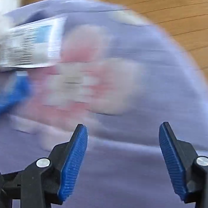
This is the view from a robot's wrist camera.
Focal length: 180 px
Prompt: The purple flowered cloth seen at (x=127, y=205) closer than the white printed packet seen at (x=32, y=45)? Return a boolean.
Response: True

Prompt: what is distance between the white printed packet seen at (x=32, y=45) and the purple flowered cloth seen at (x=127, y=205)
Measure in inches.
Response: 8.4 in.

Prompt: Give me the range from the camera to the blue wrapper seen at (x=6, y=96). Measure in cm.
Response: 19.2 cm.

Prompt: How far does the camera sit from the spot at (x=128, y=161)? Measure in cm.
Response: 14.8 cm.

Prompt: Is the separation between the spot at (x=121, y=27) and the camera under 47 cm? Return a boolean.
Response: True

